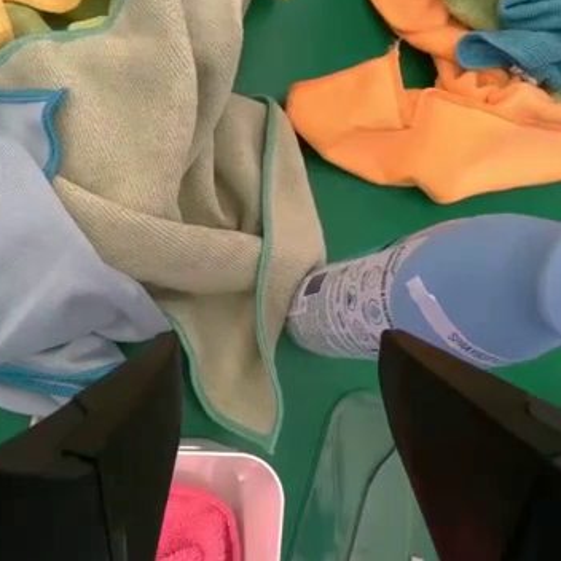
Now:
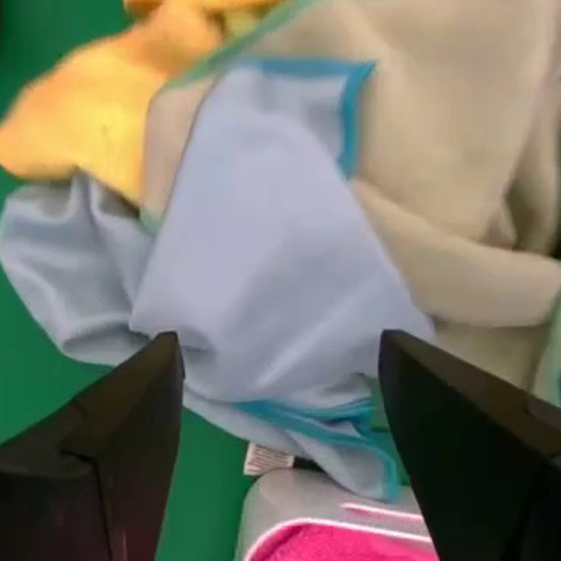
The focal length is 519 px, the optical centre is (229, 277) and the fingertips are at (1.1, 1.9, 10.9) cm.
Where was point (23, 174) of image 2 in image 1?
out of view
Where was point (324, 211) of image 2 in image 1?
[29, 202]
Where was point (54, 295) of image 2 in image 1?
out of view
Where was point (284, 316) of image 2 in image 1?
[5, 288]
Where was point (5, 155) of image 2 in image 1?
out of view
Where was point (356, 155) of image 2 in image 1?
[57, 159]
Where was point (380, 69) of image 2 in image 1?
[72, 95]
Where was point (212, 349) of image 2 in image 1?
out of view
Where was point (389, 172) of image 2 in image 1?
[87, 170]
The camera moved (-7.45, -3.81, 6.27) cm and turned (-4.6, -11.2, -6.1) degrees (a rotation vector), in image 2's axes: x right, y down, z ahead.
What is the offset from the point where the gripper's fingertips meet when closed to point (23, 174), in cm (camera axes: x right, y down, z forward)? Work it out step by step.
Match in image 1: out of view, so can't triangulate
Depth ≈ 26.6 cm
Right of the camera = (x - centre x) · depth / focal length = (23 - 229) · 26.6 / 519 = -10.6 cm
Down from the camera = (y - centre y) · depth / focal length = (174 - 277) · 26.6 / 519 = -5.3 cm
From the fingertips = (right, down, depth) - fingertips = (-10.6, -5.3, 26.6) - (1.1, 1.9, 10.9) = (-11.7, -7.2, 15.7) cm
Between the fingers? no
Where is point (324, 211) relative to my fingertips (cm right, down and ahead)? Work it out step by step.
Match in image 1: (29, 202)
Lens distortion: small
With the camera's turn undone = (29, 202) rotated by (4.6, 11.2, 6.1) degrees = (147, 149)
Shift in x = 147 - 324 = -177 px
Pixels from centre = 147 - 229 = -82 px
Depth = (focal length · move right - pixels from centre · move ahead) / shift = (519 · (-7.45) - (-82) · 6.27) / (-177) = (-3866.55 - (-514.14)) / (-177) = -3352.41 / (-177) = 18.9 cm
Right of the camera = (x - centre x) · depth / focal length = (324 - 229) · 18.9 / 519 = 3.5 cm
Down from the camera = (y - centre y) · depth / focal length = (211 - 277) · 18.9 / 519 = -2.4 cm
From the fingertips = (right, down, depth) - fingertips = (3.5, -2.4, 18.9) - (1.1, 1.9, 10.9) = (2.4, -4.3, 8.0) cm
Between the fingers? no
